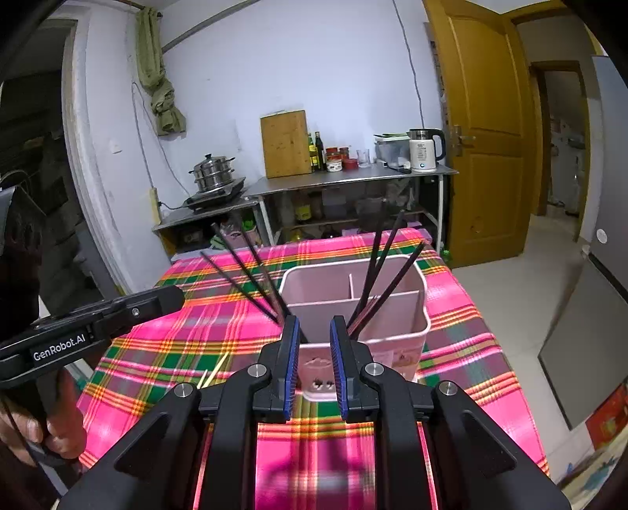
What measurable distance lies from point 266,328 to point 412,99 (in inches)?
67.44

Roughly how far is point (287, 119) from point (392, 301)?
1.524 metres

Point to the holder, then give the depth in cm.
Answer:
(396, 314), 25.1 cm

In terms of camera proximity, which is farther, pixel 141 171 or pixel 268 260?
pixel 141 171

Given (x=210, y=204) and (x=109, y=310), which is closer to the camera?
(x=109, y=310)

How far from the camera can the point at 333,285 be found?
29.4 cm

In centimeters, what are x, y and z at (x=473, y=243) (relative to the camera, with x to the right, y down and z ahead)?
(113.2, -14.0, 142.0)

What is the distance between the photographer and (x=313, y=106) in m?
1.367

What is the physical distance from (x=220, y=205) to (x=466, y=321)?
1.296 metres

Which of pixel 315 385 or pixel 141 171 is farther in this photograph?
pixel 141 171

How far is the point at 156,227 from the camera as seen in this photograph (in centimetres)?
128.4

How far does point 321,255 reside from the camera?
1.929 feet

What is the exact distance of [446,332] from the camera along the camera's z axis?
31.5cm

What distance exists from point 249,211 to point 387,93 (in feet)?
3.990

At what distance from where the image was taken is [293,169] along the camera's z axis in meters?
1.519

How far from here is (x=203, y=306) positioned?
0.482 m

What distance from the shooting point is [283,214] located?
1.585m

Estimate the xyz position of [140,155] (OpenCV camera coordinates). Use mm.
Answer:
(-1086, -680, 1122)

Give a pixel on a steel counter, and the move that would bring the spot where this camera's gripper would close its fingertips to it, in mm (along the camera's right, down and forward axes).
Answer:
[353,178], offset (213, -480, 1064)
